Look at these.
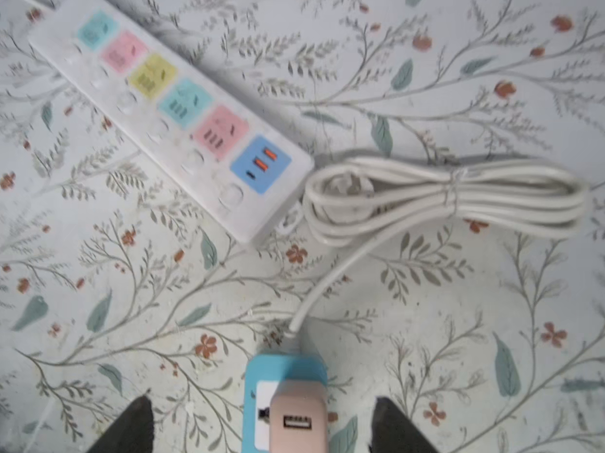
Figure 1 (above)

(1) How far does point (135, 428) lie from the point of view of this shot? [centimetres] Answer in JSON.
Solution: {"value_cm": 7.4}
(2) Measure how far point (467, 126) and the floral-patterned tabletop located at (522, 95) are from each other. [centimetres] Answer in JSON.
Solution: {"value_cm": 4.8}
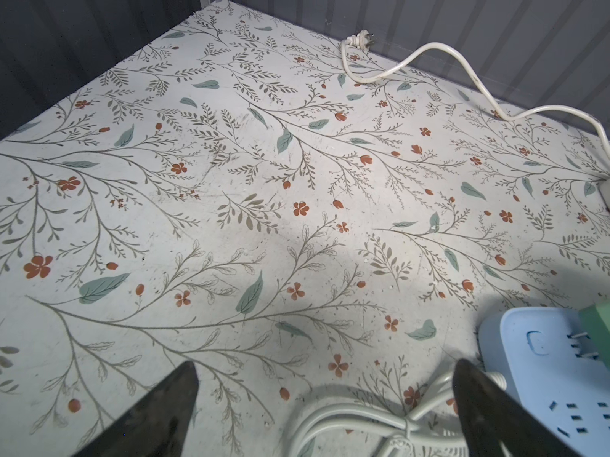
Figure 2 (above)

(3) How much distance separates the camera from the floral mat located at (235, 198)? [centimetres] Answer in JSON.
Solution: {"value_cm": 25.8}
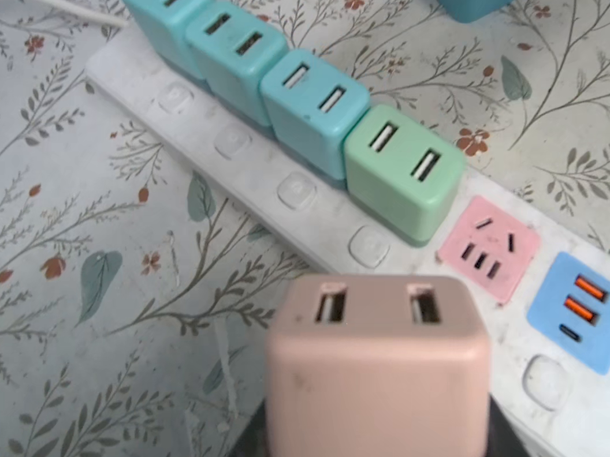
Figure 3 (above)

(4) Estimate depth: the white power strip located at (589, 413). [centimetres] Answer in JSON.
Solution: {"value_cm": 13.4}
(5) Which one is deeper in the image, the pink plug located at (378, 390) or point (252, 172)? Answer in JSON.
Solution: {"value": "point (252, 172)"}
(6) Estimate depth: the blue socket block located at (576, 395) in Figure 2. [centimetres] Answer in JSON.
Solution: {"value_cm": 16.6}
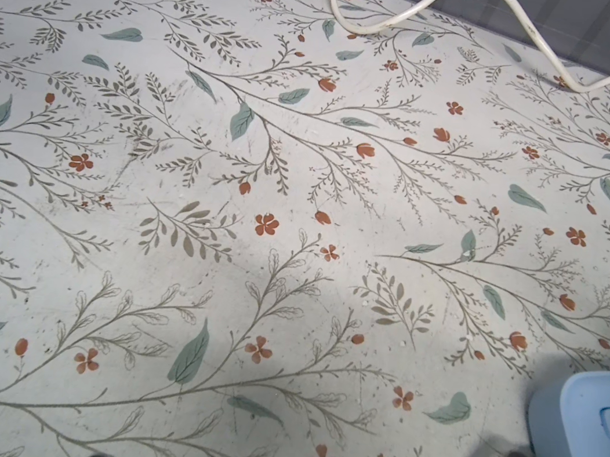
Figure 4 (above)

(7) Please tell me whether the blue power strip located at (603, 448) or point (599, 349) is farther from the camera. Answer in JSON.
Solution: {"value": "point (599, 349)"}
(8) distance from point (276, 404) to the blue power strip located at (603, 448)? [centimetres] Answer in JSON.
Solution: {"value_cm": 16.1}
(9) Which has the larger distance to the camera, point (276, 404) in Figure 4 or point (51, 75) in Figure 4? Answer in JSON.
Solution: {"value": "point (51, 75) in Figure 4"}
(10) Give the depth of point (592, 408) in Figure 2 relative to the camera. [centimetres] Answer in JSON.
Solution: {"value_cm": 16.3}
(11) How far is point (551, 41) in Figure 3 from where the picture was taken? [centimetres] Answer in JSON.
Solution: {"value_cm": 21.6}
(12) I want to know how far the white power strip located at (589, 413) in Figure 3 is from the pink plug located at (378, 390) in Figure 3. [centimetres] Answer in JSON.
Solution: {"value_cm": 12.0}
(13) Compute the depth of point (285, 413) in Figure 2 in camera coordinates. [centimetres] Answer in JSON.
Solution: {"value_cm": 17.6}
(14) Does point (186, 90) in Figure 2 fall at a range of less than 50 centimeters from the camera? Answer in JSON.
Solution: {"value": true}
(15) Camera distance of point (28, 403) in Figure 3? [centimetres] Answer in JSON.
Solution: {"value_cm": 20.9}
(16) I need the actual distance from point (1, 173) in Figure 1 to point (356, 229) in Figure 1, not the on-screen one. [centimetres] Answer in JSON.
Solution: {"value_cm": 32.8}
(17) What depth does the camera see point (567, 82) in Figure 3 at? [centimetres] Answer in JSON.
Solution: {"value_cm": 20.6}
